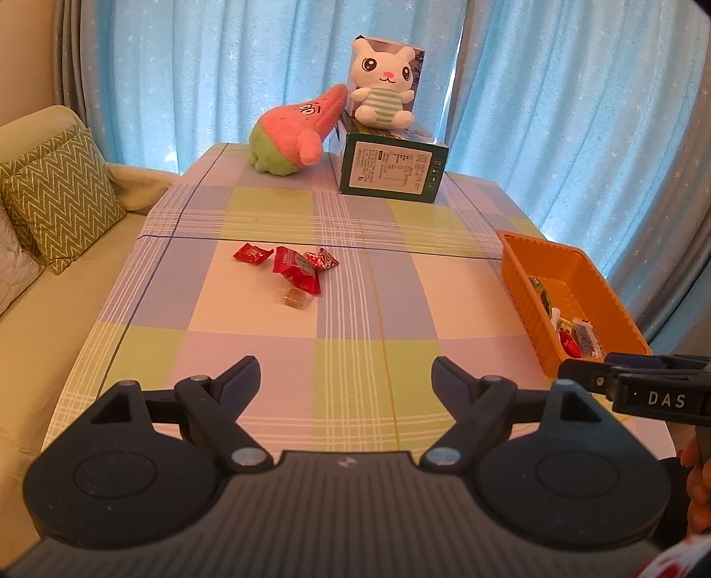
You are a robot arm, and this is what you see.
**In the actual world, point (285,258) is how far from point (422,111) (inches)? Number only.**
25.1

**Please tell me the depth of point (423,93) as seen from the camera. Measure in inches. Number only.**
29.8

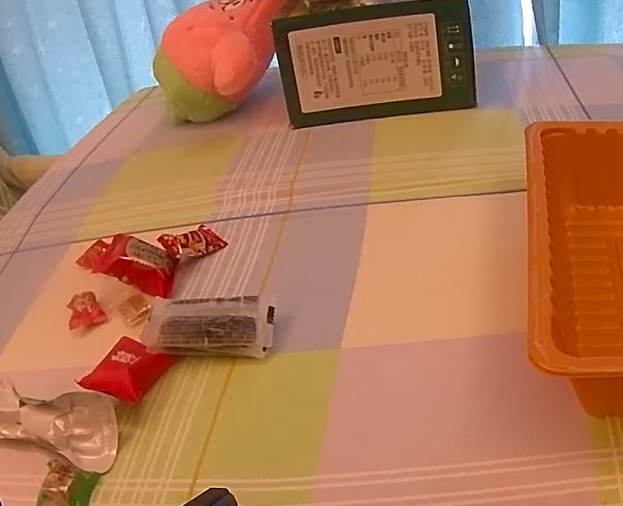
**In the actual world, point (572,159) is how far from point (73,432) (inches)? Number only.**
16.1

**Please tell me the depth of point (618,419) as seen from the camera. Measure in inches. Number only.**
12.5

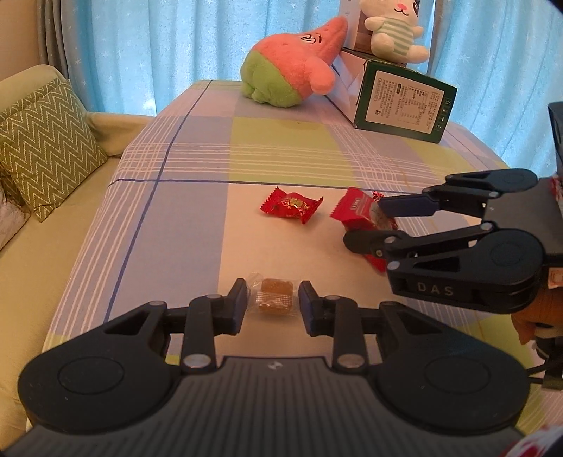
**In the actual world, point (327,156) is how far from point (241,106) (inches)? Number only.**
7.9

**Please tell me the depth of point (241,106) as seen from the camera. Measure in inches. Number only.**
16.9

